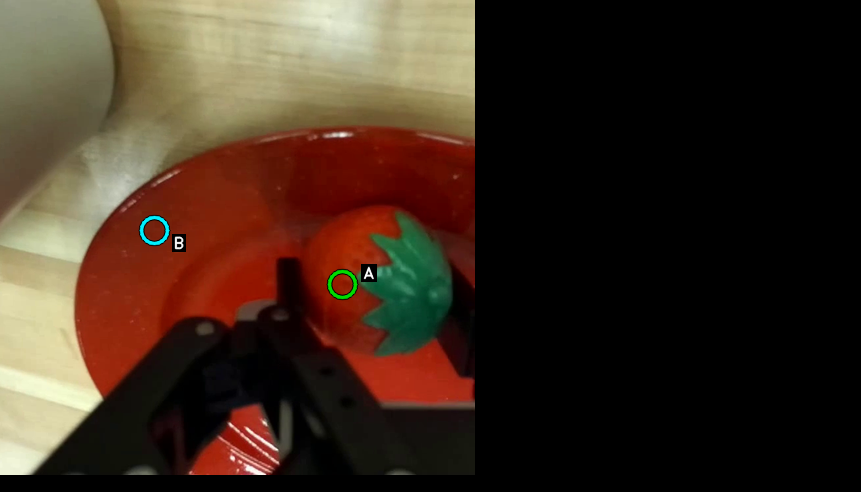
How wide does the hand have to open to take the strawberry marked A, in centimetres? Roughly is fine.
4
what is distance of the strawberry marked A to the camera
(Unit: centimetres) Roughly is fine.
13
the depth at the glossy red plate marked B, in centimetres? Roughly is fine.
17
